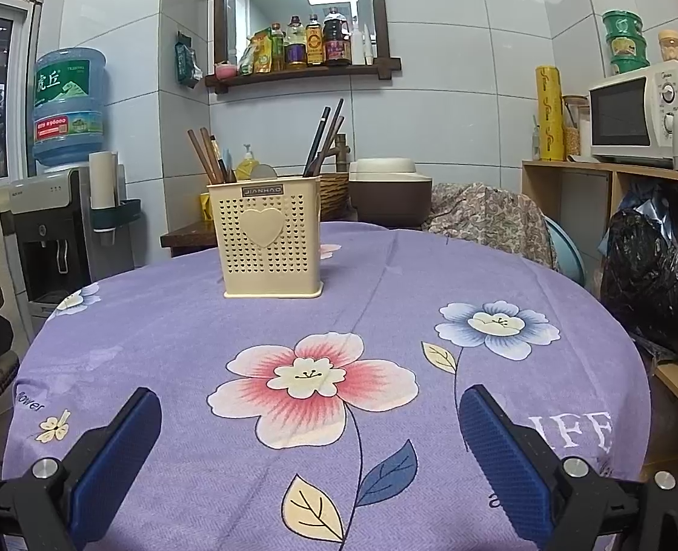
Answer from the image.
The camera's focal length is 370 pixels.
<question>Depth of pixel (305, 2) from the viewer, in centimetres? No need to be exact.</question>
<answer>124 centimetres</answer>
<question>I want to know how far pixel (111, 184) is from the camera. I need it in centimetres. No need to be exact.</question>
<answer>90 centimetres</answer>
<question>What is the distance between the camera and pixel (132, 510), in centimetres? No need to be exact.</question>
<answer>16 centimetres</answer>
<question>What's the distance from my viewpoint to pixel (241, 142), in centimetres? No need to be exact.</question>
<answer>142 centimetres</answer>
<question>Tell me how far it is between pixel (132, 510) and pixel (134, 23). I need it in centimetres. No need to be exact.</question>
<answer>140 centimetres</answer>
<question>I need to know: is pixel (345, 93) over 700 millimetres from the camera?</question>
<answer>yes</answer>
